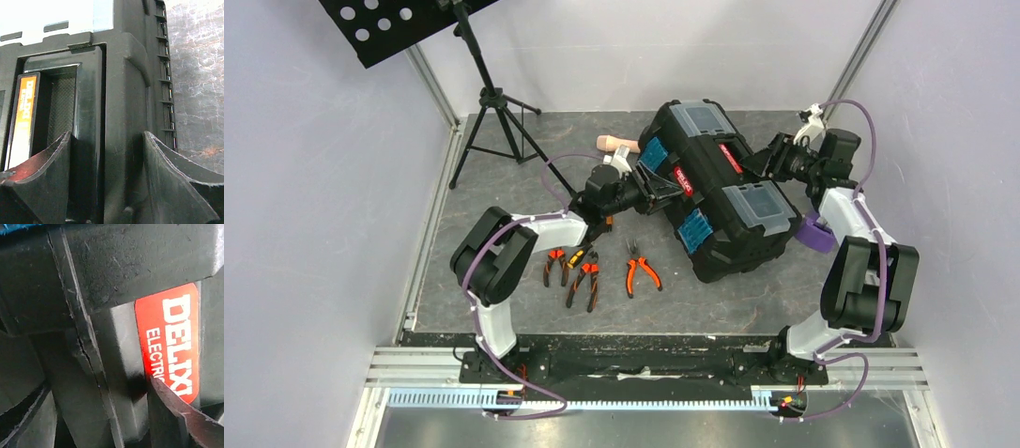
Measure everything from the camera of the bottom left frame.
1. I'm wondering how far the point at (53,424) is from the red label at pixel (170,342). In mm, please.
58 mm
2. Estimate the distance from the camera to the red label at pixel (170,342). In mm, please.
132 mm
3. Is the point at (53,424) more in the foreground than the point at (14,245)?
Nope
